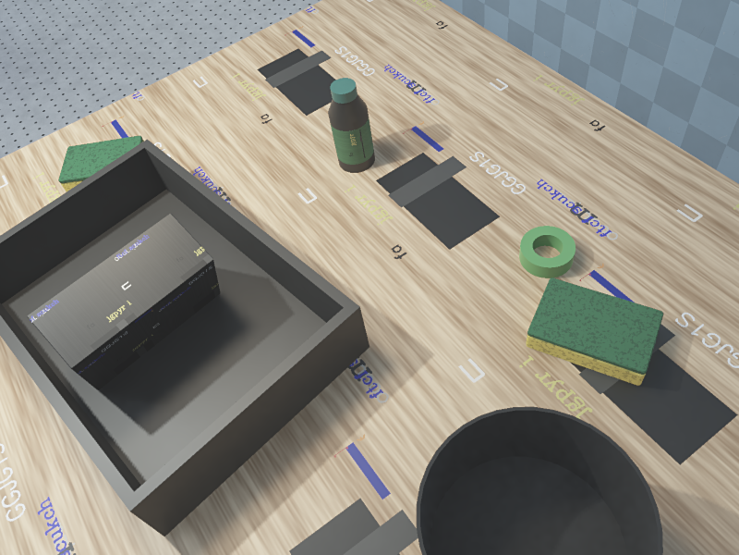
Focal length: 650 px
Which one is more distant from the lens: the bottle at (x=350, y=127) or the point at (x=182, y=248)?
A. the bottle at (x=350, y=127)
B. the point at (x=182, y=248)
-> A. the bottle at (x=350, y=127)
Please estimate how far the box at (x=128, y=302) lies from the point at (x=540, y=453).
A. 27.8 inches
B. 15.8 inches
-> B. 15.8 inches
Is it the sponge at (x=595, y=330) or the point at (x=208, y=8) that's closer to the camera?
A. the sponge at (x=595, y=330)
B. the point at (x=208, y=8)
-> A. the sponge at (x=595, y=330)
The bottle at (x=350, y=127) is how far from the sponge at (x=595, y=330)?
A. 14.2 inches
B. 21.7 inches
-> A. 14.2 inches
How far does the box at (x=128, y=302) lie from the point of view of this shot?
A. 24.2 inches
B. 2.5 inches
C. 11.3 inches
D. 5.3 inches
-> A. 24.2 inches
